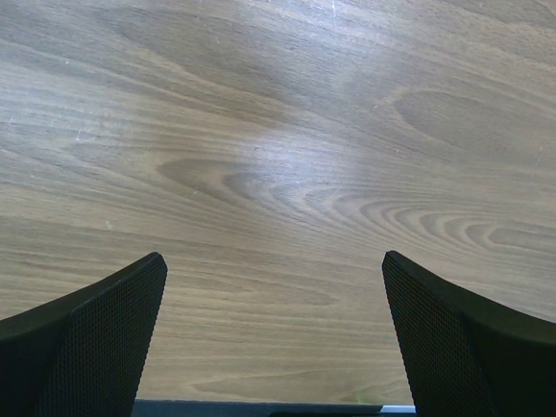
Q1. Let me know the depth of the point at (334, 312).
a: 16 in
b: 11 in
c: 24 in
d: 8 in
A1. b: 11 in

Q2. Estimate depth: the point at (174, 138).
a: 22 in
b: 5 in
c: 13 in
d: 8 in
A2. d: 8 in

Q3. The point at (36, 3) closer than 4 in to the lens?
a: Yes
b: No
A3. b: No

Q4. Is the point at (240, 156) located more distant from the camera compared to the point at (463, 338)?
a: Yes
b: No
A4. a: Yes

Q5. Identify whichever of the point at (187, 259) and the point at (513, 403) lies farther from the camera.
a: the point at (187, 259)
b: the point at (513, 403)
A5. a: the point at (187, 259)

